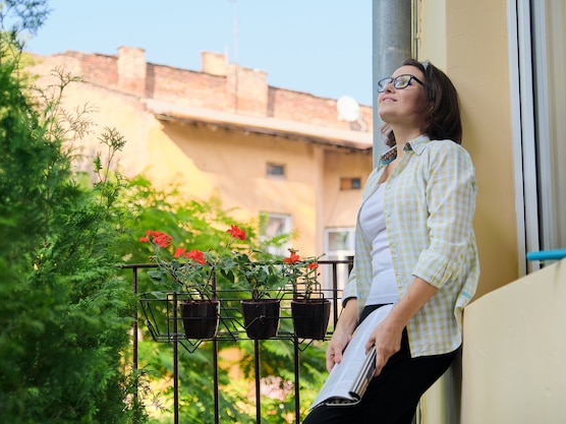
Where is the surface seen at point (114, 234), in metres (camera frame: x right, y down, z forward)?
(-0.45, 0.06, 2.30)

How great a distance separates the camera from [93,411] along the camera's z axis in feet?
6.35

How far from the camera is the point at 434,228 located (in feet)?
6.82

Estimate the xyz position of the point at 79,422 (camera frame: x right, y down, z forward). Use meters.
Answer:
(-0.45, 0.47, 1.89)

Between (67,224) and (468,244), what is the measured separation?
3.27ft

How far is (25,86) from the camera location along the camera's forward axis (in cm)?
173

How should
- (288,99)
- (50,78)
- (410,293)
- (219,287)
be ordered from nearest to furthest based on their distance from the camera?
(410,293)
(219,287)
(50,78)
(288,99)

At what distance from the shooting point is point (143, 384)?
2.37 metres

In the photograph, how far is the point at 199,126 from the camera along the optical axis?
1389 centimetres

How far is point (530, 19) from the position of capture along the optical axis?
2.40 metres

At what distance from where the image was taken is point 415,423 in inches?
128

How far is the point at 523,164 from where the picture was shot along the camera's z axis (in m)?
2.42

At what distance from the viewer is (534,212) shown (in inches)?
93.9

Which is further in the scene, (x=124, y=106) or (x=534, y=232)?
(x=124, y=106)

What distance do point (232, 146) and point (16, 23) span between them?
41.2ft

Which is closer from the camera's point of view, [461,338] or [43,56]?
[461,338]

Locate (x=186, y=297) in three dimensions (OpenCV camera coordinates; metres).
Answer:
(-0.39, 0.35, 3.49)

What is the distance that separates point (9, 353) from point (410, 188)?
1.08m

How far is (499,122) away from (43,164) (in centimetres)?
139

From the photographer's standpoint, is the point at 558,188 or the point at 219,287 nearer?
the point at 558,188

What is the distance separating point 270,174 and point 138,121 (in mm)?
2617

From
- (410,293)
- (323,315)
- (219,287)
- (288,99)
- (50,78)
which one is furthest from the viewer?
(288,99)

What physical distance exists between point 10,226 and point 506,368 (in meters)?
1.17
